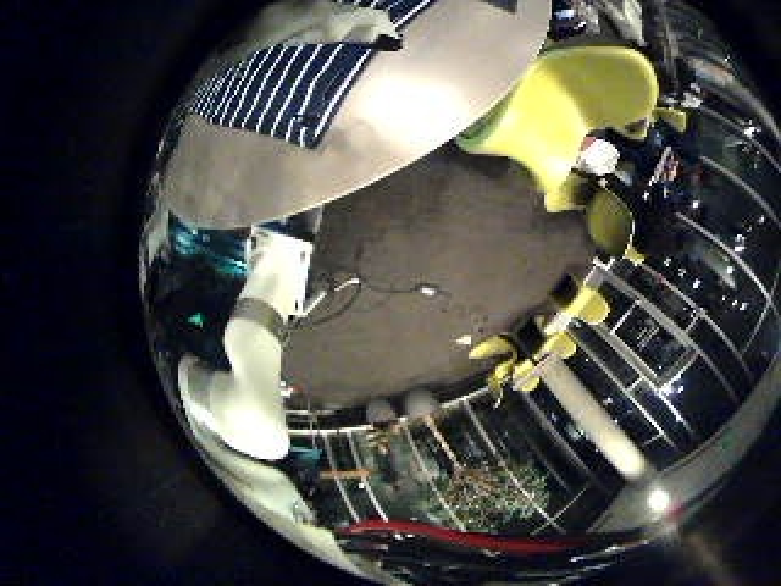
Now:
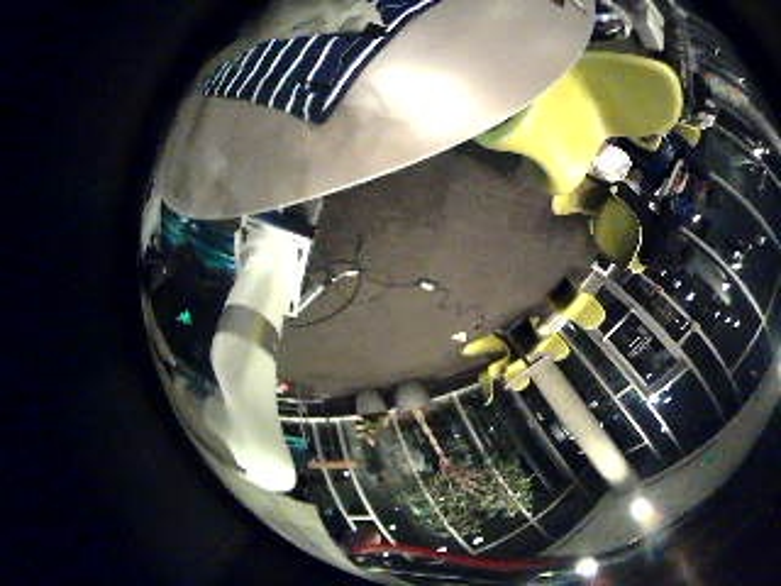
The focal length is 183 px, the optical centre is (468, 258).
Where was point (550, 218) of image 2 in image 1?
[546, 217]
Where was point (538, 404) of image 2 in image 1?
[549, 404]
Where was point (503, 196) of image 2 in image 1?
[496, 198]
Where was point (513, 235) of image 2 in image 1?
[509, 235]
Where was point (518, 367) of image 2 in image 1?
[526, 367]
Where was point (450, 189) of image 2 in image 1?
[443, 194]
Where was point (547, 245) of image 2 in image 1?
[546, 243]
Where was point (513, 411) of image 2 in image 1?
[525, 413]
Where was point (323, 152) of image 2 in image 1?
[318, 165]
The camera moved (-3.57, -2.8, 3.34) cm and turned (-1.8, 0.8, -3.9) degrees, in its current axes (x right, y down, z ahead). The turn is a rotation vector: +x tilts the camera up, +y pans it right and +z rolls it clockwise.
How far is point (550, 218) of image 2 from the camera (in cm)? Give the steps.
Match in image 1: (546, 217)
Lens distortion: small
With the camera's turn undone = (546, 217) rotated by (1.8, -0.8, 3.9) degrees = (546, 217)
Disparity in x = 546 - 550 = -4 px, too small to triangulate
Estimated depth ≈ 158.6 cm
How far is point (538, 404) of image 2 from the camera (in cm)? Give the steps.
Match in image 1: (549, 404)
Lens distortion: too large to triangulate
Estimated depth ≈ 443.8 cm
